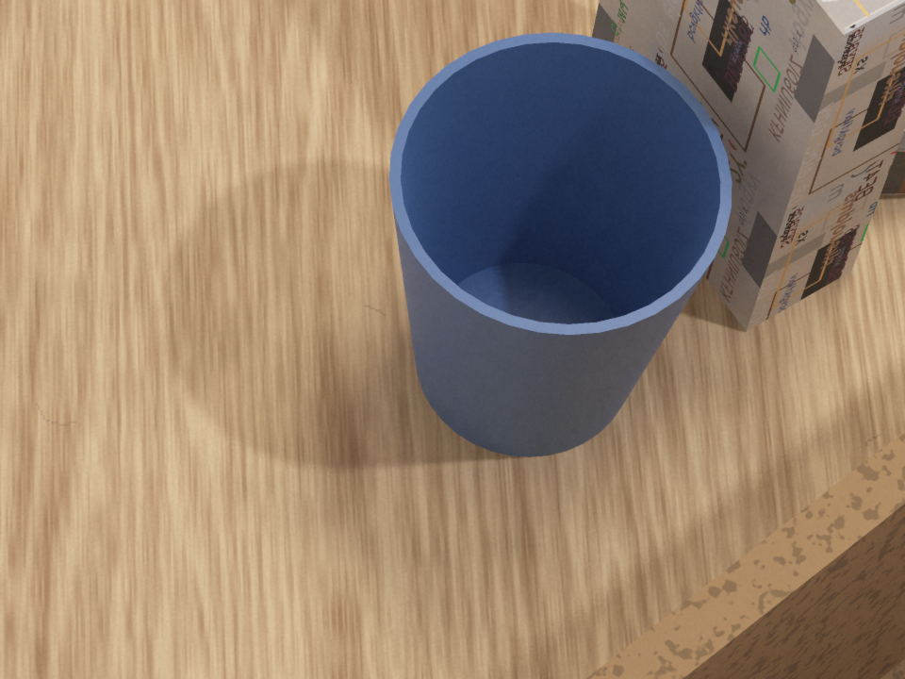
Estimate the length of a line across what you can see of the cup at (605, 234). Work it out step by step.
Real size: about 8.6 cm
Endpoints: (401, 264), (729, 216)
Size in pixels = sqrt((729 - 401)^2 + (264 - 216)^2) = 331 px
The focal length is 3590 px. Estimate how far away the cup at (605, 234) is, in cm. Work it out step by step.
Distance = focal length * real size / size in pixels = 3590 * 8.6 / 331 = 93.3 cm
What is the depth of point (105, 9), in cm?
106.7
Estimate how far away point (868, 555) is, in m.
0.843
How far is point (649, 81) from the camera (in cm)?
95.2
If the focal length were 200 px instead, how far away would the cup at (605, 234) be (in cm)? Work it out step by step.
Distance = focal length * real size / size in pixels = 200 * 8.6 / 331 = 5.2 cm
